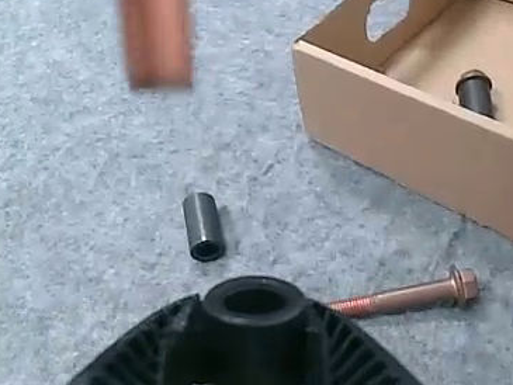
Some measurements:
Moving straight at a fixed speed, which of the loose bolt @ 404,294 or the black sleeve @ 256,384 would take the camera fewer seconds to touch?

the black sleeve

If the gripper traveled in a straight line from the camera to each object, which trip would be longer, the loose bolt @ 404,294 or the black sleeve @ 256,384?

the loose bolt

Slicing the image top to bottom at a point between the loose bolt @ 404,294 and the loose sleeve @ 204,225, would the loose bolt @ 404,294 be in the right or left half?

right

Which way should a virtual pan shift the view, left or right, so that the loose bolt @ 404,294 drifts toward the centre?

right

